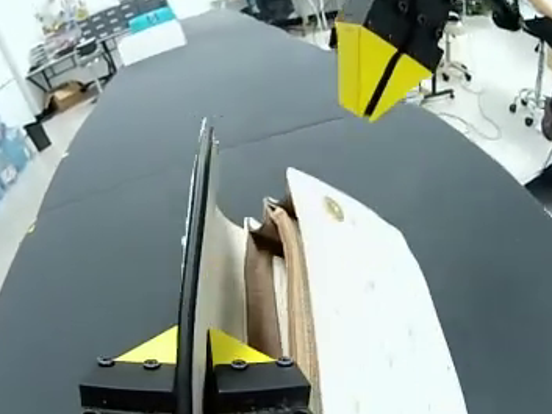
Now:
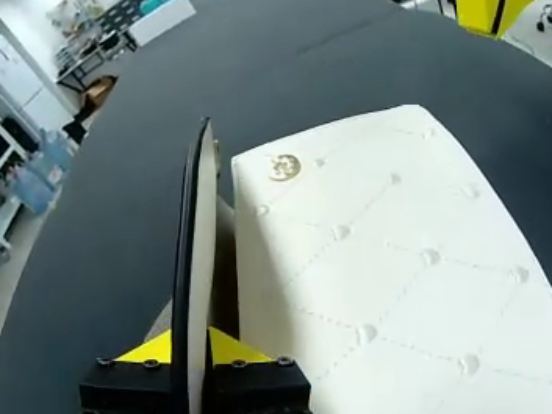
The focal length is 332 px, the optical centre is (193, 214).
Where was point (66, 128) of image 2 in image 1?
[26, 127]
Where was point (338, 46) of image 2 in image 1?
[341, 129]
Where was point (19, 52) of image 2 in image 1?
out of view
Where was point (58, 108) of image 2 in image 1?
[22, 105]
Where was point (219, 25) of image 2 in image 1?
[214, 67]
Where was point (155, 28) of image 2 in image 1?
[147, 49]
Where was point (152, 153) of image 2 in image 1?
[148, 200]
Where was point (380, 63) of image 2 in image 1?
[380, 159]
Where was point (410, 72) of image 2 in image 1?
[407, 176]
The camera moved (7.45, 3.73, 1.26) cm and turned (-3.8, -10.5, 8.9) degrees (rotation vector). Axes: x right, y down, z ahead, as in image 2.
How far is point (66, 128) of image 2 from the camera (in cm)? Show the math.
In image 1: (26, 127)
Lens distortion: too large to triangulate
Estimated depth ≈ 392.9 cm
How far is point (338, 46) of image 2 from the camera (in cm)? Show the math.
In image 1: (341, 129)
Lens distortion: too large to triangulate
Estimated depth ≈ 38.4 cm
